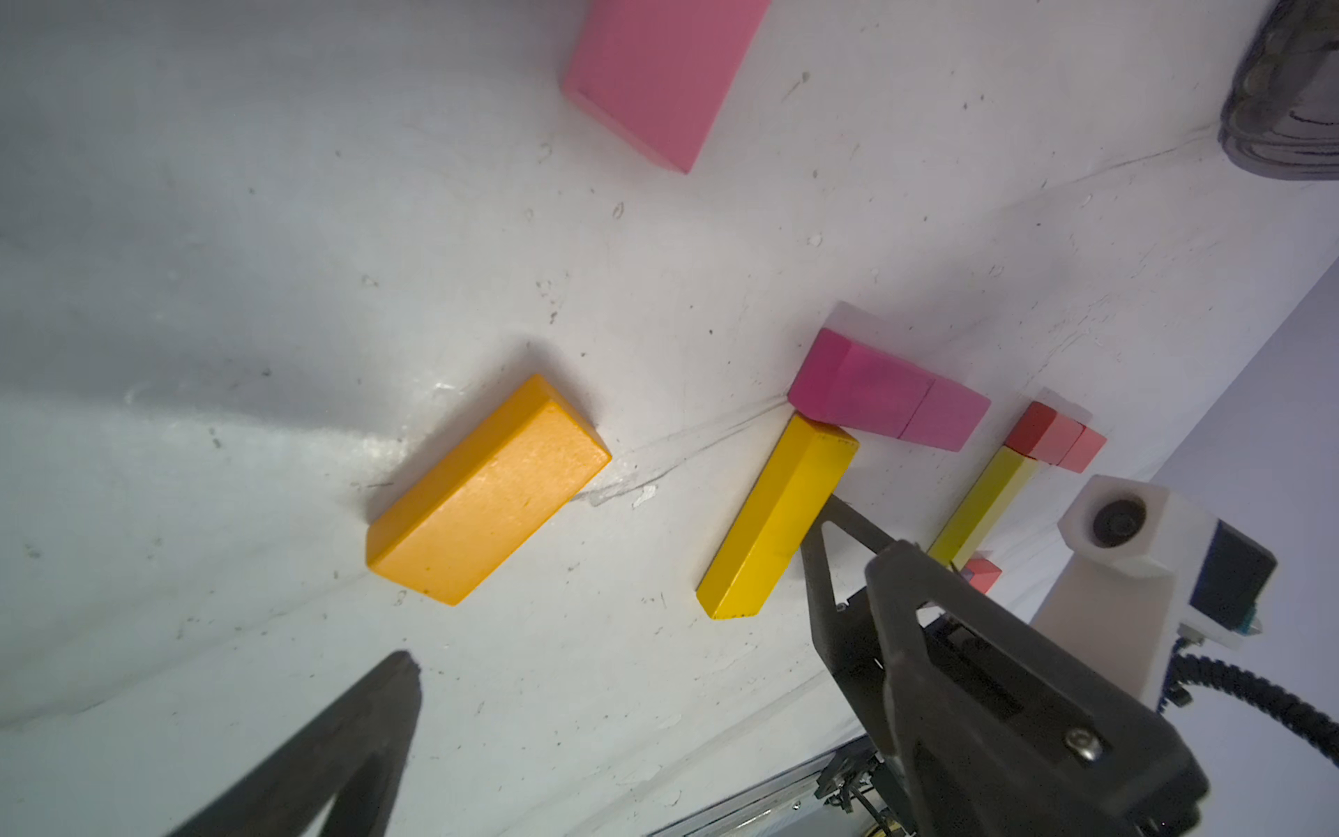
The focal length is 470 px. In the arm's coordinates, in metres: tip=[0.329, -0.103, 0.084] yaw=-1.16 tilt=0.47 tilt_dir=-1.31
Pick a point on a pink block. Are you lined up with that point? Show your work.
Pink block: at (663, 72)
Going straight down, the gripper lands at: (575, 508)
Gap right in the picture ≈ 0.026 m
Gap up in the picture ≈ 0.099 m
Picture right, in the arm's axes = (cos(yaw), sin(yaw)) = (cos(-1.16), sin(-1.16)) = (0.399, -0.917)
Picture up, in the arm's axes = (-sin(yaw), cos(yaw)) = (0.917, 0.399)
Move = gap right * picture right + gap up * picture up = 0.026 * (0.399, -0.917) + 0.099 * (0.917, 0.399) = (0.101, 0.016) m
Goal = tip + move = (0.329, -0.103) + (0.101, 0.016) = (0.430, -0.087) m
Distance to move = sqrt(0.101^2 + 0.016^2) = 0.102 m
Lined up (within 0.02 m)? 0.102 >= 0.02, so no
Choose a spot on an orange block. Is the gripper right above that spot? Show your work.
Orange block: at (489, 489)
Going straight down, the gripper lands at: (575, 508)
Gap right in the picture ≈ -0.022 m
Gap up in the picture ≈ 0.015 m
Picture right, in the arm's axes = (cos(yaw), sin(yaw)) = (cos(-1.16), sin(-1.16)) = (0.399, -0.917)
Picture up, in the arm's axes = (-sin(yaw), cos(yaw)) = (0.917, 0.399)
Move = gap right * picture right + gap up * picture up = -0.022 * (0.399, -0.917) + 0.015 * (0.917, 0.399) = (0.005, 0.026) m
Goal = tip + move = (0.329, -0.103) + (0.005, 0.026) = (0.334, -0.077) m
Distance to move = sqrt(0.005^2 + 0.026^2) = 0.026 m
Lined up (within 0.02 m)? 0.026 >= 0.02, so no
